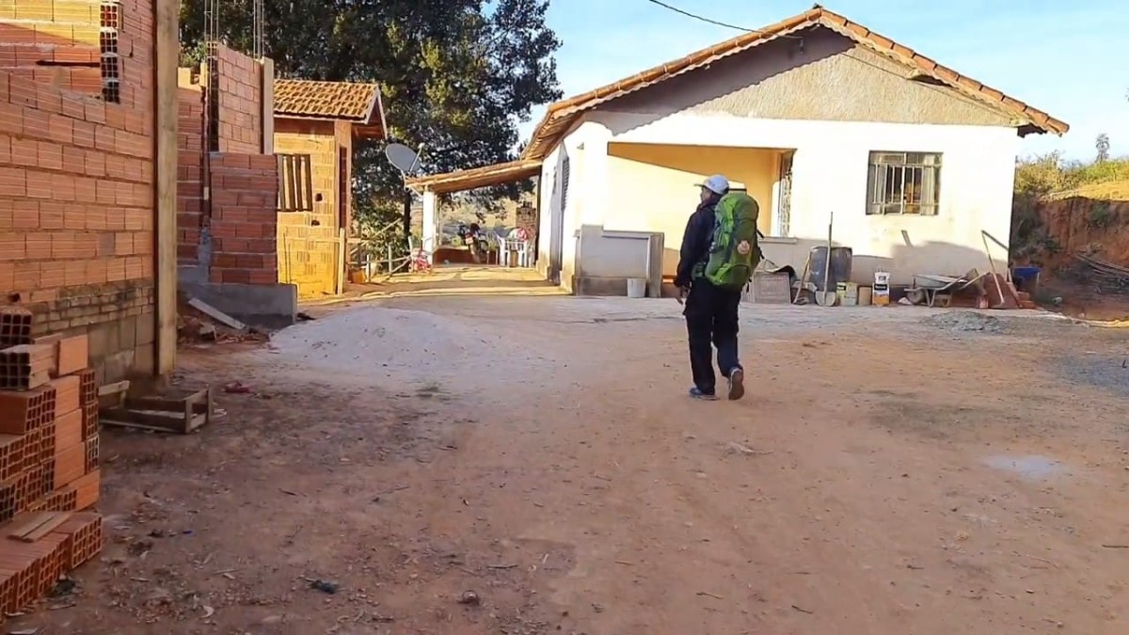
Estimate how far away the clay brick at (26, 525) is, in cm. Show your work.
Opposite edges: (10, 538), (44, 511)
Physical size ≈ 14.0 cm
Size in pixels = √((44 - 10)² + (538 - 511)²) = 43 px
Focal length ≈ 950 px
Distance from the camera = focal length × physical size / size in pixels = 950 × 14.0 / 43 = 309.3 cm
